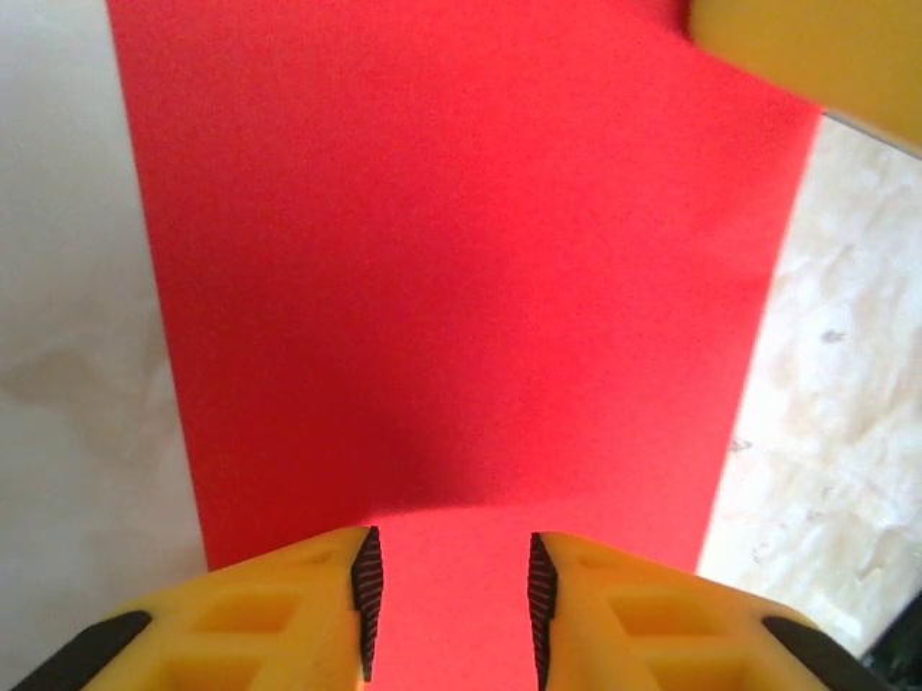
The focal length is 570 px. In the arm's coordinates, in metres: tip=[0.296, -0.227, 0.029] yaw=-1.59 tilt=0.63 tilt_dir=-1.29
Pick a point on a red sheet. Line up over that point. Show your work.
Red sheet: pixel (466, 238)
Where the gripper would land: (405, 511)
Offset right in the picture ≈ 0.012 m
Offset up in the picture ≈ 0.050 m
Picture right, in the arm's axes = (cos(yaw), sin(yaw)) = (cos(-1.59), sin(-1.59)) = (-0.019, -1.000)
Picture up, in the arm's axes = (-sin(yaw), cos(yaw)) = (1.000, -0.019)
Move = offset right × picture right + offset up × picture up = 0.012 × (-0.019, -1.000) + 0.050 × (1.000, -0.019) = (0.050, -0.013) m
Target = tip + move = (0.296, -0.227) + (0.050, -0.013) = (0.346, -0.240) m
Distance to move = √(0.050² + (-0.013)²) = 0.052 m
Lined up before the move (within 0.02 m)? 0.052 ≥ 0.02, so no
